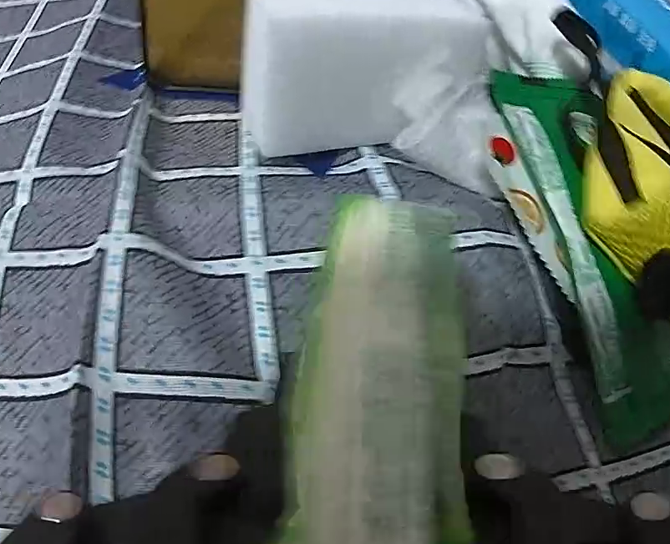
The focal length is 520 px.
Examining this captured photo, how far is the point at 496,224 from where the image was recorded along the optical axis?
16.6 centimetres

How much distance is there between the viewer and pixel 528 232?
14.8 cm

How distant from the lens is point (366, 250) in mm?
92

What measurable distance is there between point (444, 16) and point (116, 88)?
13.6 centimetres

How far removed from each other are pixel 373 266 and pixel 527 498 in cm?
4.8

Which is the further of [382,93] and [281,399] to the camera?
[382,93]

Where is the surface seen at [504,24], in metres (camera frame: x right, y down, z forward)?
(0.072, -0.104, 0.191)

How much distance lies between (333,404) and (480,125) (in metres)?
0.114

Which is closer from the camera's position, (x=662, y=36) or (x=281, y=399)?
(x=281, y=399)

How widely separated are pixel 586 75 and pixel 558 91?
29 millimetres

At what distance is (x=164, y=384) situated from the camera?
11.6 cm

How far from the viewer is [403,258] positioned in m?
0.092

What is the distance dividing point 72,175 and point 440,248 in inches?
4.98

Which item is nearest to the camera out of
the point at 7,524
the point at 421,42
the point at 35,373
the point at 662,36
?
the point at 7,524

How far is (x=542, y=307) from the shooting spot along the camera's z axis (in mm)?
150

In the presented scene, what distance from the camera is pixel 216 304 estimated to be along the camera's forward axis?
136mm

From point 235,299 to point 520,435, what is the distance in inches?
3.33

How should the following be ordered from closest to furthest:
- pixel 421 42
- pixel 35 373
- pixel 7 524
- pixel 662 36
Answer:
pixel 7 524, pixel 35 373, pixel 421 42, pixel 662 36

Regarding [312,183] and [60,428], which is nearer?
[60,428]

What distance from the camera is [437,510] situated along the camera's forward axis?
69 millimetres

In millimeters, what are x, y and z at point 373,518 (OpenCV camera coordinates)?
(5, 35, 67)

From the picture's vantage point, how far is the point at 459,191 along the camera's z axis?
173 millimetres

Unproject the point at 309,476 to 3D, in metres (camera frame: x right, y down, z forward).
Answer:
(-0.004, 0.030, 0.072)
